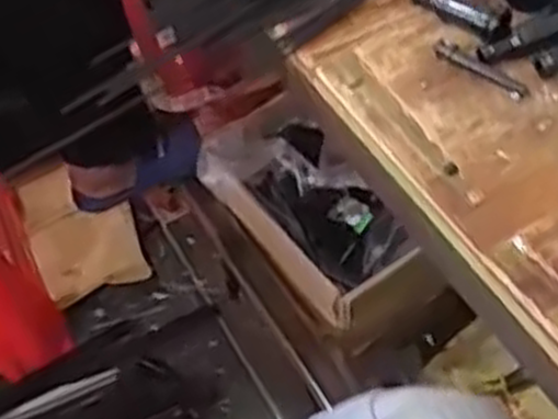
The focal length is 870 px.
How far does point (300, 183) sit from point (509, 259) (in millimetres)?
703

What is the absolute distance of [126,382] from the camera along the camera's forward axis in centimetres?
117.5

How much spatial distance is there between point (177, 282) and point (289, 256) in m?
0.26

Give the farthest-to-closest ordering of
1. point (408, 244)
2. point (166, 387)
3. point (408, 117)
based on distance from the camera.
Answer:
point (166, 387) > point (408, 244) > point (408, 117)

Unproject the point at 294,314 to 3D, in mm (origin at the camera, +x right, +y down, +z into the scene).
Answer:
(20, 132, 1117)

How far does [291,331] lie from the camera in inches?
44.17

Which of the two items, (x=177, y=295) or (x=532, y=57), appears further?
(x=177, y=295)

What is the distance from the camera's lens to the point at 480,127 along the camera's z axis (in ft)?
1.62

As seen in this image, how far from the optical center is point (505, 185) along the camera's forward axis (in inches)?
18.60

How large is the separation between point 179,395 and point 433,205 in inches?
30.63

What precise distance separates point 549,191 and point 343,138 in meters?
0.66

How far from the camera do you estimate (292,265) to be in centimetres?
111.3

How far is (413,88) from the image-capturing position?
51.9cm

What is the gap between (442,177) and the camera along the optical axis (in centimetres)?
48.0

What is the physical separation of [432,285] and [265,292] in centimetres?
22.2

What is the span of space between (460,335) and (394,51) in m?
0.76

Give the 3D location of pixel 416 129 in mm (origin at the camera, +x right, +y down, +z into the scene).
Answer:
(79, -46, 500)

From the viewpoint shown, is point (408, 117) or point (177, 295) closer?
point (408, 117)

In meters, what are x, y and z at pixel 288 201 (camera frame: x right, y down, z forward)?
(0.013, -0.011, 1.140)

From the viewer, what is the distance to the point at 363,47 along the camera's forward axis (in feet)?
1.77

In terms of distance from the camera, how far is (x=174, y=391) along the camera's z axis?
3.857 feet

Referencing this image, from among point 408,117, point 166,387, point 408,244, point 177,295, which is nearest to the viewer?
point 408,117
